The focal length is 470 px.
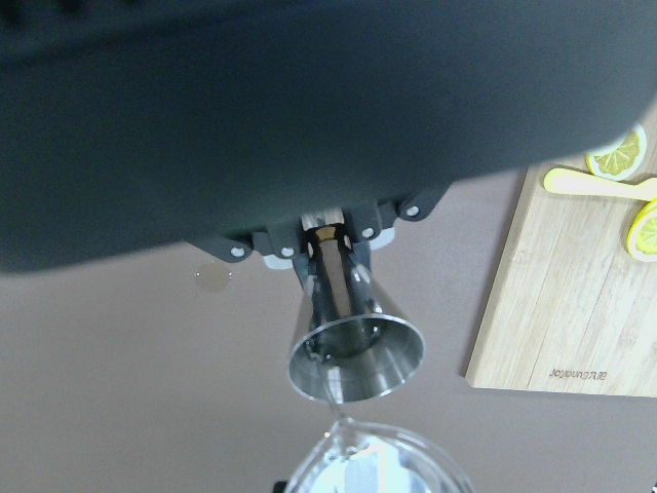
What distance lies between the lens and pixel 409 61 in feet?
0.223

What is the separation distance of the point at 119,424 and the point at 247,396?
0.392 feet

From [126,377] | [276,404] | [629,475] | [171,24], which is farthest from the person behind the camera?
[629,475]

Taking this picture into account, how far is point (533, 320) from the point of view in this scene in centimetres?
47.0

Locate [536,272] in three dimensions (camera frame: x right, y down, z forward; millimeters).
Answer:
(197, 26, 452)

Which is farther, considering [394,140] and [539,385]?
[539,385]

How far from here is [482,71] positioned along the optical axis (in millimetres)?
69

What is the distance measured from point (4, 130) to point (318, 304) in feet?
0.350

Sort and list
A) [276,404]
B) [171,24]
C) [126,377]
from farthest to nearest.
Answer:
1. [276,404]
2. [126,377]
3. [171,24]

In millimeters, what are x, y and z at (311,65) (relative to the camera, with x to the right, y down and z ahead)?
(-3, -26, 67)

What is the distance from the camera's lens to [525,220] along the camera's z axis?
43.2cm

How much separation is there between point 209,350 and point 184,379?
0.037m

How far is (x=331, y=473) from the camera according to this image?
131 mm

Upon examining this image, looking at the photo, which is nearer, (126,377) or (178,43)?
(178,43)

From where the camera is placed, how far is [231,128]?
0.070m

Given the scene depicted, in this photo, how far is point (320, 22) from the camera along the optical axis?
2.58 inches

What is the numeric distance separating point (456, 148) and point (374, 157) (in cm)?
1.3

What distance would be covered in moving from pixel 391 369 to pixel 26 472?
43.9 cm

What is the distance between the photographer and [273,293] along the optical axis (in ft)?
1.402

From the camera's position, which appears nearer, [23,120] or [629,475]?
[23,120]

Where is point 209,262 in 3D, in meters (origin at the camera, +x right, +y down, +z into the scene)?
(-0.103, 0.015, 0.408)

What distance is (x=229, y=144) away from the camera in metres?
0.070
